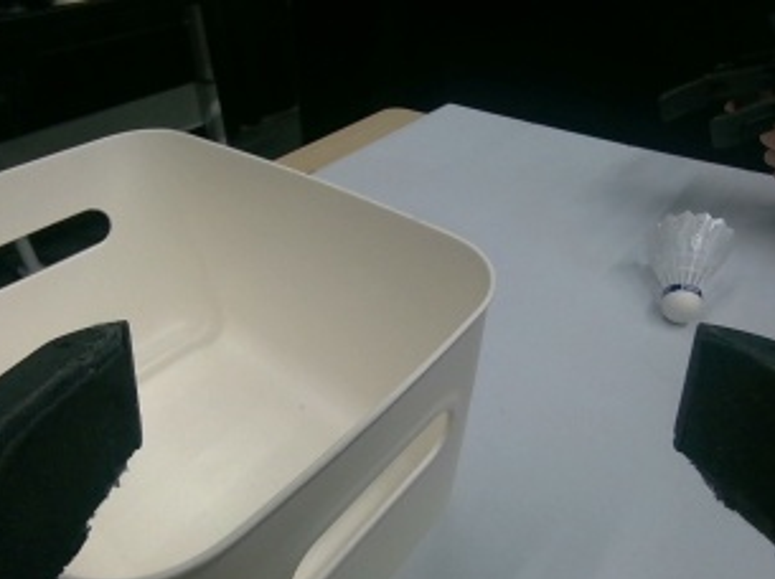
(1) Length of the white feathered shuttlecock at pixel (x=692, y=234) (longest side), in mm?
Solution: 80
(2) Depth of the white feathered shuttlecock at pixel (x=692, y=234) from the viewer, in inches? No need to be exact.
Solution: 16
